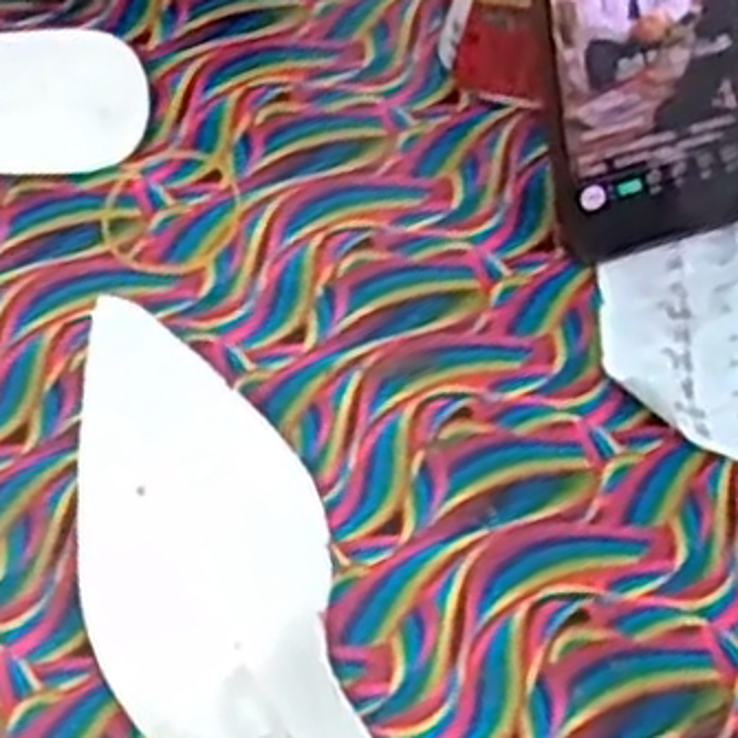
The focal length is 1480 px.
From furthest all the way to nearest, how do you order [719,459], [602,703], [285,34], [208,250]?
[285,34] → [208,250] → [719,459] → [602,703]

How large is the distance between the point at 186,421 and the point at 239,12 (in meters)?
0.23

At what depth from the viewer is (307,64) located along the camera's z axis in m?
0.60

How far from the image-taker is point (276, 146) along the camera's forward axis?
571mm

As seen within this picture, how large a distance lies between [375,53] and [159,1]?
97mm

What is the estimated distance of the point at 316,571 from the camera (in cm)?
45.2

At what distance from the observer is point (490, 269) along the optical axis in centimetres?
54.3

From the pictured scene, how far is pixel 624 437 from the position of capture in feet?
1.63

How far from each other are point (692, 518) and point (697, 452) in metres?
0.02

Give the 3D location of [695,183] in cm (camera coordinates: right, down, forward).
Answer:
(11.9, -6.8, 53.5)

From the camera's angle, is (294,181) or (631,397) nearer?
(631,397)

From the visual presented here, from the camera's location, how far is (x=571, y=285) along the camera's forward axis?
535mm

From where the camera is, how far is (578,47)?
49.9 centimetres

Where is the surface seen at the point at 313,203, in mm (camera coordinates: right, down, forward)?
(-21, -63, 558)

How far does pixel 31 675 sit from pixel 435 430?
151mm

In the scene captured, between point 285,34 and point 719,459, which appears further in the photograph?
point 285,34

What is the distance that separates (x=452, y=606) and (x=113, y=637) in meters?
0.10

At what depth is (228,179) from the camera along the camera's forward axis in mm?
564

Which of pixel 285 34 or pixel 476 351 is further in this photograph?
pixel 285 34

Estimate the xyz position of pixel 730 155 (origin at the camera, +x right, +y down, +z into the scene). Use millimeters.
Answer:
(132, -78, 536)

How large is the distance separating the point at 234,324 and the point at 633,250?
0.15m

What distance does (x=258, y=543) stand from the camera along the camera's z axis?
45.2 centimetres

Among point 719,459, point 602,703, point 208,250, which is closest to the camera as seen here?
point 602,703
